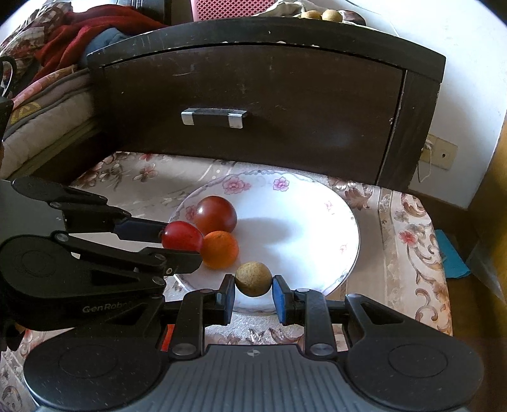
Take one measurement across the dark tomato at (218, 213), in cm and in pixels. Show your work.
True span ≈ 4.2 cm
Endpoints: (193, 217), (235, 212)
Span in pixels = √((235 - 193)² + (217 - 212)²) = 42 px
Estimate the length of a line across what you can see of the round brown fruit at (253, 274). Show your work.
True span ≈ 2.2 cm
Endpoints: (253, 261), (253, 296)
Span in pixels = 296 - 261 = 35 px
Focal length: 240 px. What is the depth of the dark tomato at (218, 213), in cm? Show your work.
Distance from the camera = focal length · true span / span in pixels = 240 · 4.2 / 42 = 24.0 cm
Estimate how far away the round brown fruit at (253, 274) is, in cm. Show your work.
Distance from the camera = focal length · true span / span in pixels = 240 · 2.2 / 35 = 15.1 cm
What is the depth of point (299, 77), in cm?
23.0
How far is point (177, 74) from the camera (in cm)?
26.7
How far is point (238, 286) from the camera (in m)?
0.14
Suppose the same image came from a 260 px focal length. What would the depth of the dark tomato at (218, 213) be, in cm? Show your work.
Distance from the camera = focal length · true span / span in pixels = 260 · 4.2 / 42 = 26.0 cm
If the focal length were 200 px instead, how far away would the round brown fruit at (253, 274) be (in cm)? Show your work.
Distance from the camera = focal length · true span / span in pixels = 200 · 2.2 / 35 = 12.6 cm
